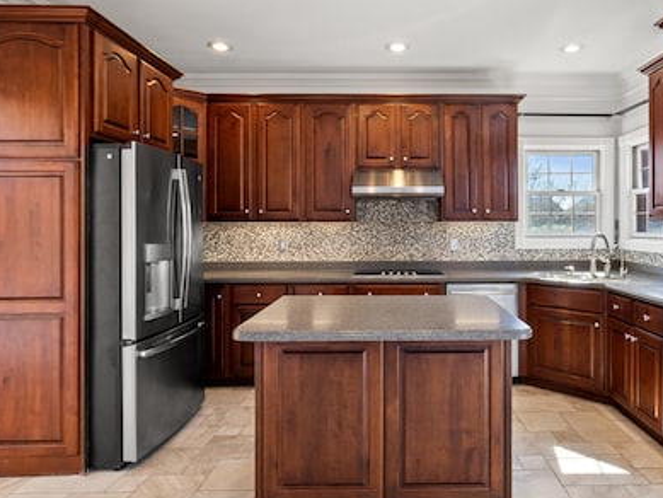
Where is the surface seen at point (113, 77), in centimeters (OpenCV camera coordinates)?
(-125, -101, 331)

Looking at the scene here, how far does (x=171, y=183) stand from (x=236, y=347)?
1657mm

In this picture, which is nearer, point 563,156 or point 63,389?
point 63,389

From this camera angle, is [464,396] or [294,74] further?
[294,74]

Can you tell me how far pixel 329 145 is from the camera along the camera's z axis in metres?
4.77

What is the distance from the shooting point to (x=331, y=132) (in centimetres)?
476

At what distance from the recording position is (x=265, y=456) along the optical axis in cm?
255

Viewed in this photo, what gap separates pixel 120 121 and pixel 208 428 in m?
2.06

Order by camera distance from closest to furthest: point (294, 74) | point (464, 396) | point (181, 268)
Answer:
1. point (464, 396)
2. point (181, 268)
3. point (294, 74)

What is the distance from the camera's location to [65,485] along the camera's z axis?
123 inches

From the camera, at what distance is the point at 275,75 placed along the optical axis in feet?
16.3

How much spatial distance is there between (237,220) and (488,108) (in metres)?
2.43

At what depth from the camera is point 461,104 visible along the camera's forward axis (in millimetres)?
4610

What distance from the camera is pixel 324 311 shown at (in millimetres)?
2752

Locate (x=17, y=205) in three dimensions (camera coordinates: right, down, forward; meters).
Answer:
(-1.66, -0.24, 3.15)

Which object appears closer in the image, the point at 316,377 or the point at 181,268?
the point at 316,377

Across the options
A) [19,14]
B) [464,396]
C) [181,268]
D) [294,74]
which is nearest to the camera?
[464,396]

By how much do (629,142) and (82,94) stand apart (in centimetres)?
431

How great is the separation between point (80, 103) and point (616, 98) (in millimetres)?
4387

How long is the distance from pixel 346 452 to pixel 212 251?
3153 millimetres

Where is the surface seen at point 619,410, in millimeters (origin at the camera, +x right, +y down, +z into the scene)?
(2095, 1172, 3752)

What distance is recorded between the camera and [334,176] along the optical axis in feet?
15.7

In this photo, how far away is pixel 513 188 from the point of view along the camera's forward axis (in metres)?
4.62
